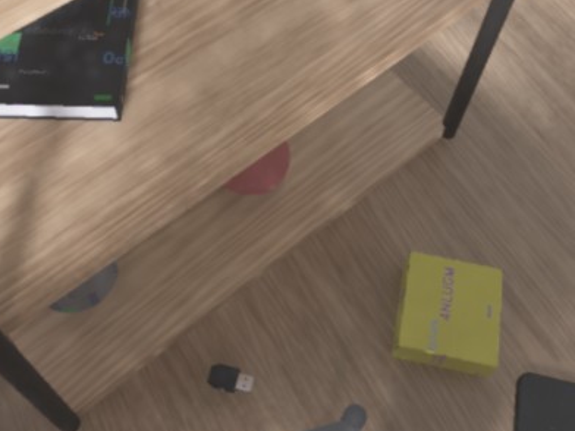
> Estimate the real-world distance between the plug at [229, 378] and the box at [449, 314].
approximately 178 mm
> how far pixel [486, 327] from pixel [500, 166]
approximately 173 mm
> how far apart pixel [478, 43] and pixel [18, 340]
approximately 429 mm
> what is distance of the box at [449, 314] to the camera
approximately 580 mm
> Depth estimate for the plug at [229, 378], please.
approximately 571 mm
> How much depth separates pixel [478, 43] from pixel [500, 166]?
approximately 106 mm
